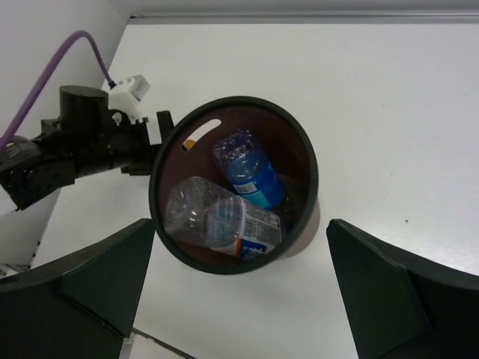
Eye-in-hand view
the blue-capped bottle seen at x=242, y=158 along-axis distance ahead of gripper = 18.7 centimeters
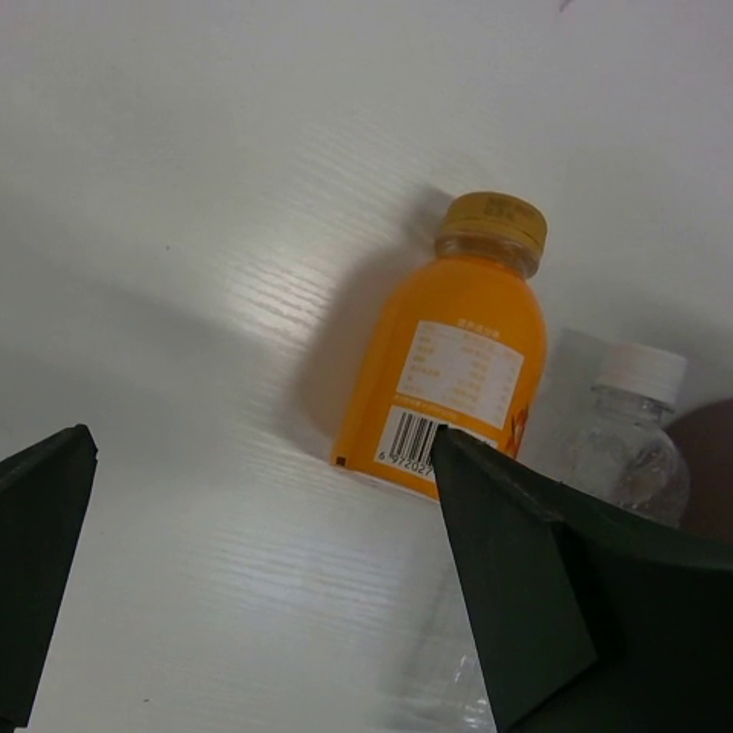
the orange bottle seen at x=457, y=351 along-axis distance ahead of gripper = 4.8 centimeters
